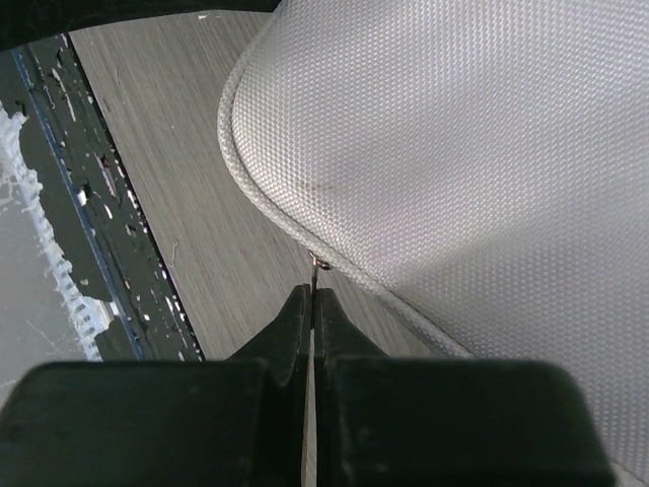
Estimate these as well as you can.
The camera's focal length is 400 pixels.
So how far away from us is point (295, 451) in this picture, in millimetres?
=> about 67 mm
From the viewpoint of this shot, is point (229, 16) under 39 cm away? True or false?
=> true
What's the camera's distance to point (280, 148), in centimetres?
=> about 12.1 cm
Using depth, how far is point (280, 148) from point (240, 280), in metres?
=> about 0.155 m
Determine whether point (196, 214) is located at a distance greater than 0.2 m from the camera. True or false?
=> true
